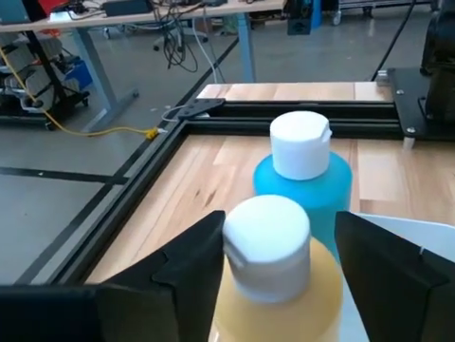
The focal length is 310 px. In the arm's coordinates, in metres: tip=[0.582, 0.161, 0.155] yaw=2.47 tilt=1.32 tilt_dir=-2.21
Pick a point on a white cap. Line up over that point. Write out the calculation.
White cap: at (265, 229)
Where the gripper would land: (283, 227)
Offset right in the image: about -0.006 m
Offset up in the image: about -0.012 m
Image right, in the arm's axes = (cos(yaw), sin(yaw)) = (cos(2.47), sin(2.47)) = (-0.783, 0.622)
Image up, in the arm's axes = (-sin(yaw), cos(yaw)) = (-0.622, -0.783)
Move = offset right * image right + offset up * image up = -0.006 * (-0.783, 0.622) + (-0.012) * (-0.622, -0.783) = (0.012, 0.006) m
New position = tip + move = (0.582, 0.161) + (0.012, 0.006) = (0.594, 0.167) m
Distance to move = sqrt(0.012^2 + 0.006^2) = 0.013 m
Lined up before the move (within 0.02 m)? 0.013 < 0.02, so yes
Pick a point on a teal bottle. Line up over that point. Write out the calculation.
Teal bottle: at (303, 174)
Where the gripper would land: (283, 227)
Offset right in the image: about 0.011 m
Offset up in the image: about 0.036 m
Image right, in the arm's axes = (cos(yaw), sin(yaw)) = (cos(2.47), sin(2.47)) = (-0.783, 0.622)
Image up, in the arm's axes = (-sin(yaw), cos(yaw)) = (-0.622, -0.783)
Move = offset right * image right + offset up * image up = 0.011 * (-0.783, 0.622) + 0.036 * (-0.622, -0.783) = (-0.031, -0.021) m
New position = tip + move = (0.582, 0.161) + (-0.031, -0.021) = (0.551, 0.140) m
Distance to move = sqrt((-0.031)^2 + (-0.021)^2) = 0.037 m
Lined up before the move (within 0.02 m)? 0.037 >= 0.02, so no
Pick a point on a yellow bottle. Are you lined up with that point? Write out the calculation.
Yellow bottle: at (281, 294)
Where the gripper would land: (283, 227)
Offset right in the image: about -0.003 m
Offset up in the image: about -0.022 m
Image right, in the arm's axes = (cos(yaw), sin(yaw)) = (cos(2.47), sin(2.47)) = (-0.783, 0.622)
Image up, in the arm's axes = (-sin(yaw), cos(yaw)) = (-0.622, -0.783)
Move = offset right * image right + offset up * image up = -0.003 * (-0.783, 0.622) + (-0.022) * (-0.622, -0.783) = (0.016, 0.015) m
New position = tip + move = (0.582, 0.161) + (0.016, 0.015) = (0.598, 0.176) m
Distance to move = sqrt(0.016^2 + 0.015^2) = 0.022 m
Lined up (within 0.02 m)? 0.022 >= 0.02, so no
